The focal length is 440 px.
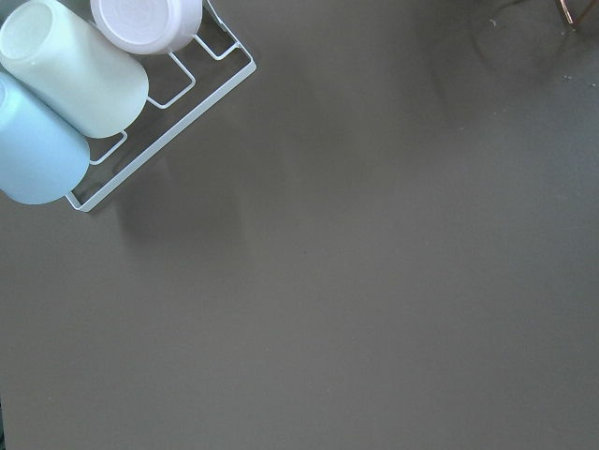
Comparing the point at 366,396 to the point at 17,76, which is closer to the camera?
the point at 17,76

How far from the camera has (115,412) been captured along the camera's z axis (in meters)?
0.408

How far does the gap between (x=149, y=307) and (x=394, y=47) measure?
0.340 metres

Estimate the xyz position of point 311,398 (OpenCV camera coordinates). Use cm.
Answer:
(1.0, 15.0, 38.2)

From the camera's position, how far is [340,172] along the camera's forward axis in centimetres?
40.5

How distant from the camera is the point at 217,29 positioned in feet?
1.448

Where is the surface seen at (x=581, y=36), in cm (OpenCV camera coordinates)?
(25.2, -17.1, 38.7)

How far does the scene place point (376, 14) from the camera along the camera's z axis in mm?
420

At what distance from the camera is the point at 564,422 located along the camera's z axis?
34.8cm

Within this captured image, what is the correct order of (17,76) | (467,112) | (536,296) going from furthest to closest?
(467,112), (536,296), (17,76)

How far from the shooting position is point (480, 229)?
37.9 cm

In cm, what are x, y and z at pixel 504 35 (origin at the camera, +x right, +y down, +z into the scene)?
(18.7, -17.6, 39.8)

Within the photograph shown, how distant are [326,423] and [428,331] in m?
0.119

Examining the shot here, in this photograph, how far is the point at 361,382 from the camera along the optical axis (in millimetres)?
377

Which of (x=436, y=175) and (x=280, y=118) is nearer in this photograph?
(x=436, y=175)

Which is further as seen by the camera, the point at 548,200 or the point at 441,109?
the point at 441,109

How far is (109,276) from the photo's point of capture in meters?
0.427

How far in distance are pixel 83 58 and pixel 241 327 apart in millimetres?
250

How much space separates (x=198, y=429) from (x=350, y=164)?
0.913 ft

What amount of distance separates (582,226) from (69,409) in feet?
1.620

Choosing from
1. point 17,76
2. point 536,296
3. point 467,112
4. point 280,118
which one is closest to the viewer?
point 17,76

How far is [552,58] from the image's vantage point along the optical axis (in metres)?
0.388

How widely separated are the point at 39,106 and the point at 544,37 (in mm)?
423
